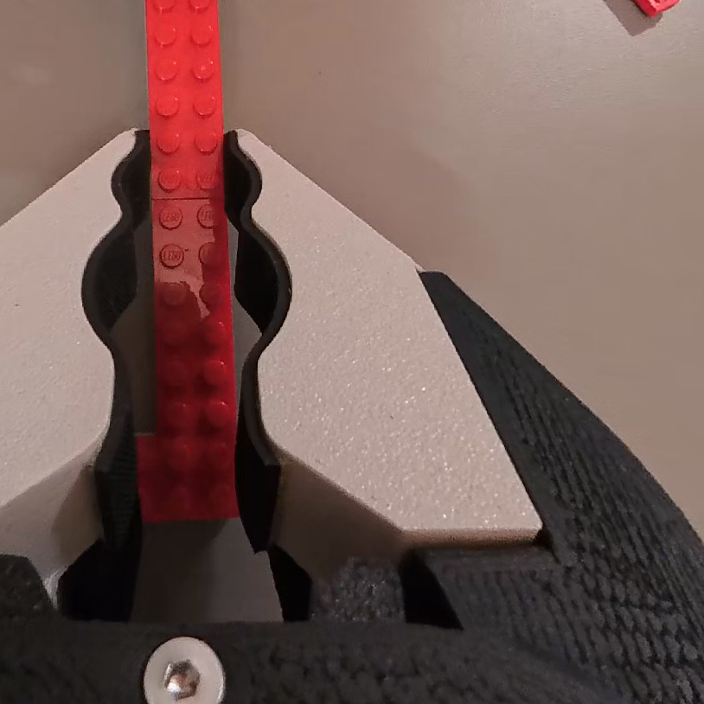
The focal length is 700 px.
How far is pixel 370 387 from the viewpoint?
83mm

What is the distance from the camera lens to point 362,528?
72 millimetres

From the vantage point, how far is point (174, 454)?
0.14m

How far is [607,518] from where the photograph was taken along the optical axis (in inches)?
3.03

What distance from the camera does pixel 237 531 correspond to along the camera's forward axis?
15.3 cm

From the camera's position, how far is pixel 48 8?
6.09 inches

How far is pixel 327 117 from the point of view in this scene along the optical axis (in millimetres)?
171

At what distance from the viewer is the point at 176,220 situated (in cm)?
13.9
